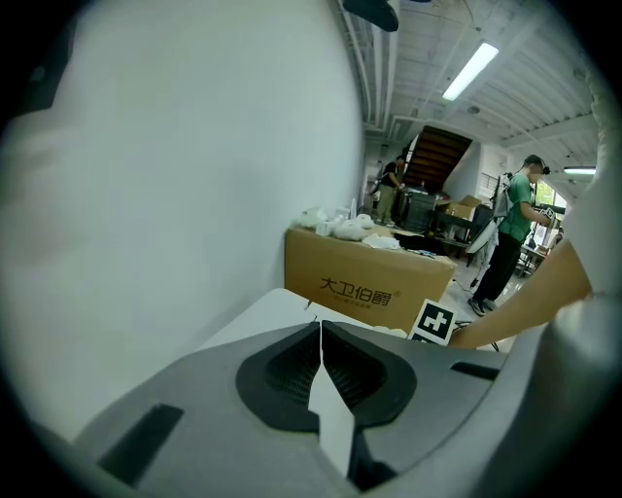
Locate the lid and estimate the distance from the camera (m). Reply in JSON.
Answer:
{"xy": [262, 316], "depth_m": 0.387}

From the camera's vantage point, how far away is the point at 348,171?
6.241 feet

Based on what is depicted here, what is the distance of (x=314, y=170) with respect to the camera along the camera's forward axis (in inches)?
34.24

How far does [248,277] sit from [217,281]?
14.0cm

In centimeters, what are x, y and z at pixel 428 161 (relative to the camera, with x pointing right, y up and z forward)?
(291.9, 222.7, 290.5)

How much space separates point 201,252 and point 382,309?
75.1 centimetres

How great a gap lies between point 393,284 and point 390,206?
10.479 ft

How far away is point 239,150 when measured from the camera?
35.2cm

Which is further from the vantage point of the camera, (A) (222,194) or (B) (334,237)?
(B) (334,237)

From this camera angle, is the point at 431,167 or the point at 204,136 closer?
the point at 204,136

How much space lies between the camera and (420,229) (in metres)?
2.69

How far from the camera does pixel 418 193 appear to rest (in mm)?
2543

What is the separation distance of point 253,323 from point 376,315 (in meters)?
0.58

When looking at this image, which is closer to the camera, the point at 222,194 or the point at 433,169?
the point at 222,194

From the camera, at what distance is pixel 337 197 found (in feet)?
5.23

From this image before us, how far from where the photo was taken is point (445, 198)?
2555 mm

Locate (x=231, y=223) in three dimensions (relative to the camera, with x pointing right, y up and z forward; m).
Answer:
(-0.249, 0.076, 0.406)

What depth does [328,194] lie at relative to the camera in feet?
4.10
